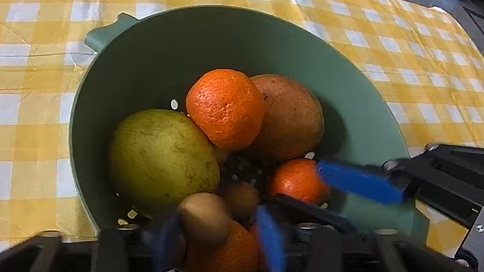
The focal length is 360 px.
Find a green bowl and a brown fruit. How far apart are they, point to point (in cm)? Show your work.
Green bowl: at (148, 62), depth: about 20.9 cm
Brown fruit: at (291, 132), depth: about 21.7 cm
Offset across the image: about 9.7 cm
Depth offset = 21.7 - 20.9 = 0.8 cm
Total distance = sqrt(offset across the image^2 + depth offset^2) = sqrt(9.7^2 + 0.8^2) = 9.7 cm
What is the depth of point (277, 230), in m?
0.109
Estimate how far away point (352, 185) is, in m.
0.182
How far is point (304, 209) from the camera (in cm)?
16.4
